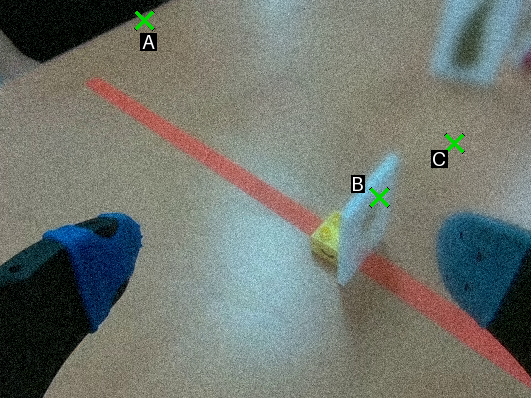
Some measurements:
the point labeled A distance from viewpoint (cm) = 56.1
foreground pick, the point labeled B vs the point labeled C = point labeled B
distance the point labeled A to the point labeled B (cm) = 48.3
